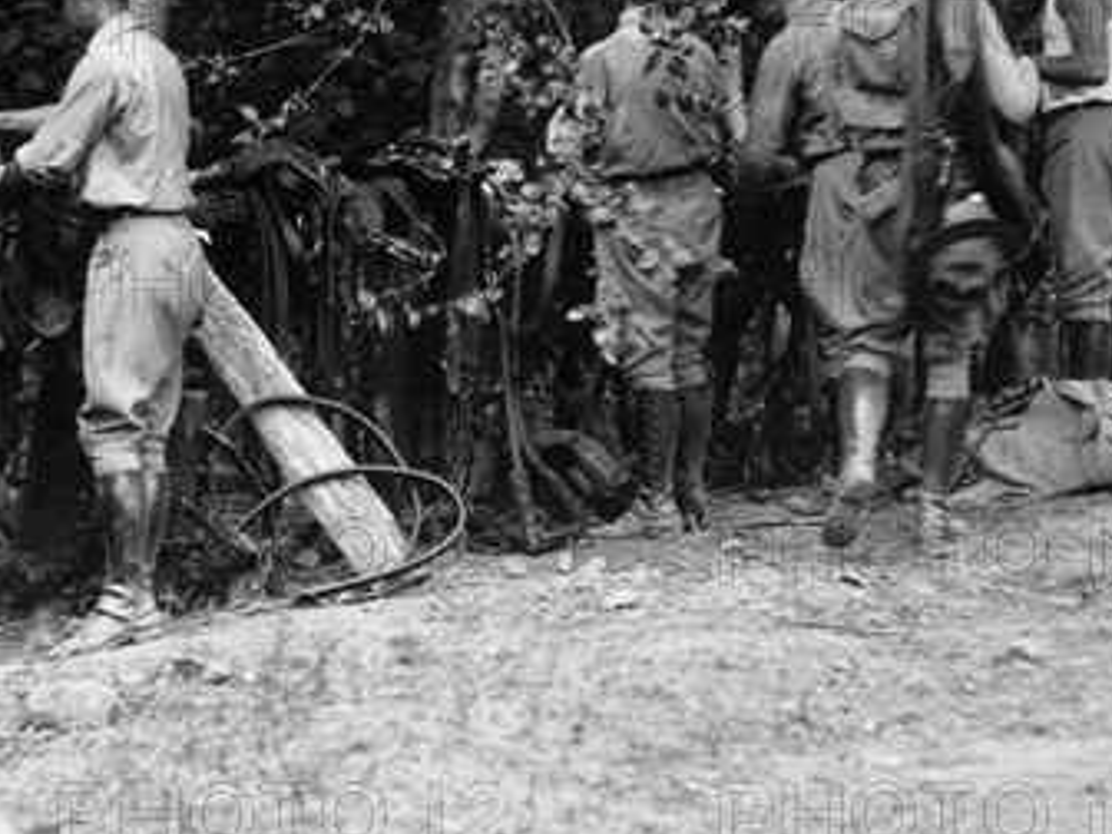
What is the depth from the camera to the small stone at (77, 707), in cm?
635.5
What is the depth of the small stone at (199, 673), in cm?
659.4
